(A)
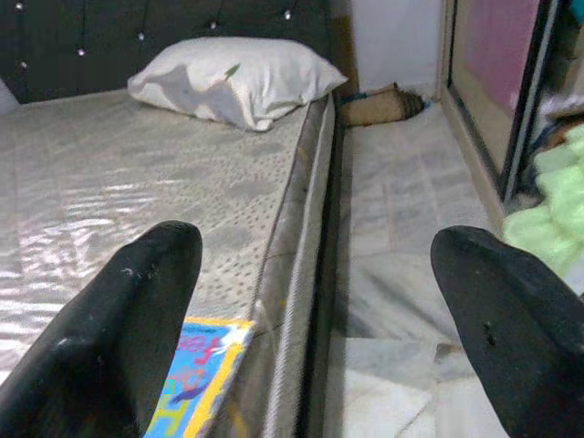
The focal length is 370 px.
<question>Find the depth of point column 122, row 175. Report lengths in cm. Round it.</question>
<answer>89</answer>
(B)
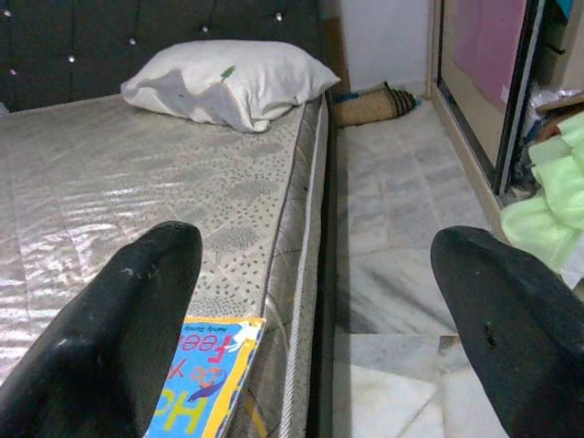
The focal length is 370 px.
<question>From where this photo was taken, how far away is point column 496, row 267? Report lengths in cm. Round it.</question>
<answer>8</answer>
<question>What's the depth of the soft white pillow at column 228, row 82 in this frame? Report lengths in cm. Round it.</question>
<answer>93</answer>
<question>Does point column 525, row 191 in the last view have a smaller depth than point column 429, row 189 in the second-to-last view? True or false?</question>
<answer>true</answer>
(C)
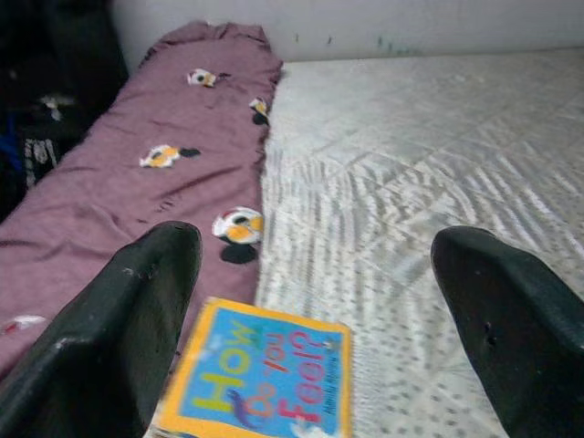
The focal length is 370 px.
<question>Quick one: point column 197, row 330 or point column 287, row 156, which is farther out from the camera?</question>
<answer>point column 287, row 156</answer>
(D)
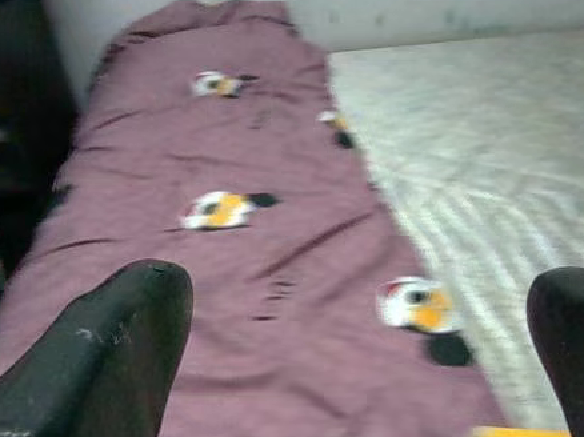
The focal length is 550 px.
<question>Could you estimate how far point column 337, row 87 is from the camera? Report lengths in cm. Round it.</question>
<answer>116</answer>
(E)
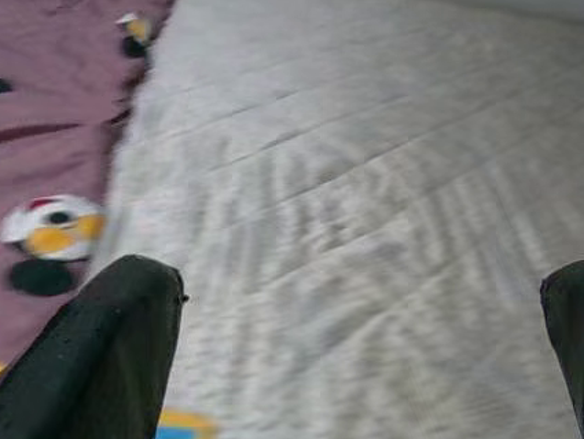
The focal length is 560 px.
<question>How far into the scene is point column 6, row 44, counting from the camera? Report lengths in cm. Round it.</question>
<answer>81</answer>
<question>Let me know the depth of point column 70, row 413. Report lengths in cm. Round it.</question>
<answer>6</answer>
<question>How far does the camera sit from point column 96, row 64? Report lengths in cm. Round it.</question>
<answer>79</answer>
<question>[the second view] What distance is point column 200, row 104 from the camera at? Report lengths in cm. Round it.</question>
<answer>102</answer>
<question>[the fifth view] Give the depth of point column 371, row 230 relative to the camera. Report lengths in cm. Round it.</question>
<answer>62</answer>
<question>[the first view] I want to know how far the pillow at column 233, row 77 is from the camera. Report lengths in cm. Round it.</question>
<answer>93</answer>
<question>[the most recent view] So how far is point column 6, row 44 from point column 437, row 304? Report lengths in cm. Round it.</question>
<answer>68</answer>
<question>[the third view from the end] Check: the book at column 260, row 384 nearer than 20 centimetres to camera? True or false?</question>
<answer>false</answer>
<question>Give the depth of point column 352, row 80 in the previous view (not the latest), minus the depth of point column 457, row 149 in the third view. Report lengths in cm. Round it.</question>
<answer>38</answer>
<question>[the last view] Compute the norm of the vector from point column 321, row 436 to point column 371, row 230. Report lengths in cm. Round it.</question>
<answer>26</answer>
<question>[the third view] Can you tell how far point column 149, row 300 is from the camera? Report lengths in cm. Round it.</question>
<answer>7</answer>
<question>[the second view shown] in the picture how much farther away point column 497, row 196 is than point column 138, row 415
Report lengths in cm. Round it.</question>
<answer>96</answer>
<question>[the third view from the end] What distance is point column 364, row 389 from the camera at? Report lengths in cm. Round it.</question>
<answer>40</answer>
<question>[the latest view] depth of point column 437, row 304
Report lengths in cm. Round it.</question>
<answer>54</answer>
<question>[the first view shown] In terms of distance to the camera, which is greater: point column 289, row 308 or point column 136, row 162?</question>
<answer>point column 136, row 162</answer>
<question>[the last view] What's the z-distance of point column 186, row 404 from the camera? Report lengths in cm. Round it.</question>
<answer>42</answer>
